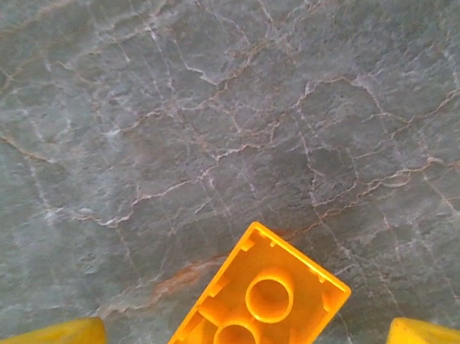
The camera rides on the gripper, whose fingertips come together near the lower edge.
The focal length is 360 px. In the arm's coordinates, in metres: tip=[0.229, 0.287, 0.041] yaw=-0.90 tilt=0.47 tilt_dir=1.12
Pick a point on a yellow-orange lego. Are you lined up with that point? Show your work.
Yellow-orange lego: at (271, 300)
Going straight down, the gripper lands at: (250, 329)
Gap right in the picture ≈ 0.005 m
Gap up in the picture ≈ 0.008 m
Picture right, in the arm's axes = (cos(yaw), sin(yaw)) = (cos(-0.90), sin(-0.90)) = (0.622, -0.783)
Picture up, in the arm's axes = (-sin(yaw), cos(yaw)) = (0.783, 0.622)
Move = gap right × picture right + gap up × picture up = 0.005 × (0.622, -0.783) + 0.008 × (0.783, 0.622) = (0.009, 0.001) m
Target = tip + move = (0.229, 0.287) + (0.009, 0.001) = (0.238, 0.288) m
Length of the move = √(0.009² + 0.001²) = 0.009 m
Lined up (within 0.02 m)? 0.009 < 0.02, so yes
